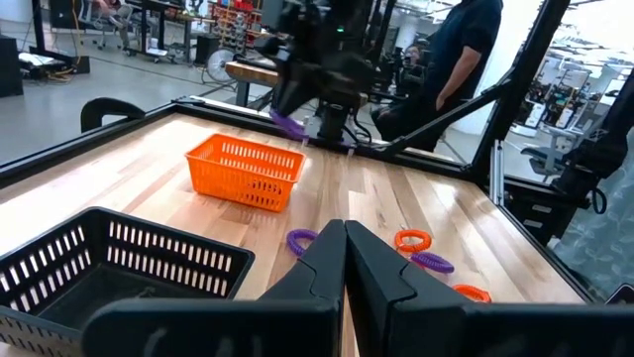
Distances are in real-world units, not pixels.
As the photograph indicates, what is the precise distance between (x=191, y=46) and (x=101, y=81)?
3.937ft

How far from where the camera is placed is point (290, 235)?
39.7 cm

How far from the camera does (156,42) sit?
4.254 metres

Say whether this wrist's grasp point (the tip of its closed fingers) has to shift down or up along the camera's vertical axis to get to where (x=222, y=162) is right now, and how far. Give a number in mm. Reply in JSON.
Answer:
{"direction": "up", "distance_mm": 51}

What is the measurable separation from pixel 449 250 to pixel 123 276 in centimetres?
40.5

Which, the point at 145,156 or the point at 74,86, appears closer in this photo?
the point at 145,156

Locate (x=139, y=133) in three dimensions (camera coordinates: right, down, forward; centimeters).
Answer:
(-33.5, -9.0, 59.3)

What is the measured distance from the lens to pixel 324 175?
61.0 centimetres

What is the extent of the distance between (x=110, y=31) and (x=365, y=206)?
513.7cm

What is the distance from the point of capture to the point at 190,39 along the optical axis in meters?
4.110

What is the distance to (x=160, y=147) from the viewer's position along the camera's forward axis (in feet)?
1.842

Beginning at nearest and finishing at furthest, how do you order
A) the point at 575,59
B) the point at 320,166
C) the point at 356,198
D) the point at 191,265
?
the point at 191,265
the point at 356,198
the point at 320,166
the point at 575,59

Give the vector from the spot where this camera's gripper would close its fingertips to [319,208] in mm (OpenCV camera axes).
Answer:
(-10, 22, 378)

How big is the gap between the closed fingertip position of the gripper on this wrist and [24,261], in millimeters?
255

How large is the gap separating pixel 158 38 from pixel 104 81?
3.633 ft

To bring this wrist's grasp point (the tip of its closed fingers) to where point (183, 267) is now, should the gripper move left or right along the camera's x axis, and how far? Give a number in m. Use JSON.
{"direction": "left", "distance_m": 0.131}

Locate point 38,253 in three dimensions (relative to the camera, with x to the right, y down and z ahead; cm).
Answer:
(-21.0, 5.3, 23.7)

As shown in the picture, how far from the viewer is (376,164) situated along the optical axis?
740 mm

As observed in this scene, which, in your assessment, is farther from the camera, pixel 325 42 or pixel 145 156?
pixel 145 156

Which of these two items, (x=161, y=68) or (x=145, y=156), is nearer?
(x=145, y=156)

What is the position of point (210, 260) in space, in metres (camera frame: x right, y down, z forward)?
(-0.096, 0.069, 0.282)

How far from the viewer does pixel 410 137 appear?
0.744 meters

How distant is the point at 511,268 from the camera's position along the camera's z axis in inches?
17.94

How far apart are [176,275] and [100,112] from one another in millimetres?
447

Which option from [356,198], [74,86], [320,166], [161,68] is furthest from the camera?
[161,68]

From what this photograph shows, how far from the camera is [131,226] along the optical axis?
0.931 feet

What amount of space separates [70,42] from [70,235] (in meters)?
4.902
